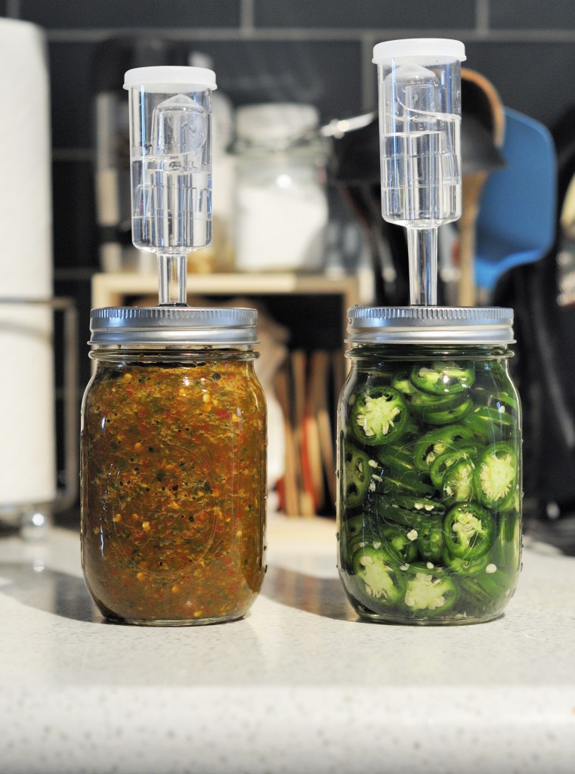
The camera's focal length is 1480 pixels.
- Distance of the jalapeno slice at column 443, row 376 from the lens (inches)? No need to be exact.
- 25 inches.
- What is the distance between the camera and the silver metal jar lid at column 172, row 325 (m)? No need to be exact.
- 0.63 meters.
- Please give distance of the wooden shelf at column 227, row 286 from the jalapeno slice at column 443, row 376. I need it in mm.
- 311 millimeters.
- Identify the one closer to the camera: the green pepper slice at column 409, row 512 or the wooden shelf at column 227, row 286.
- The green pepper slice.
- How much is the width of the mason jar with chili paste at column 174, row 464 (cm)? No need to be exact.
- 8 centimeters.
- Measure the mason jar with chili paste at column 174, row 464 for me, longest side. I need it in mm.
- 135 millimeters.
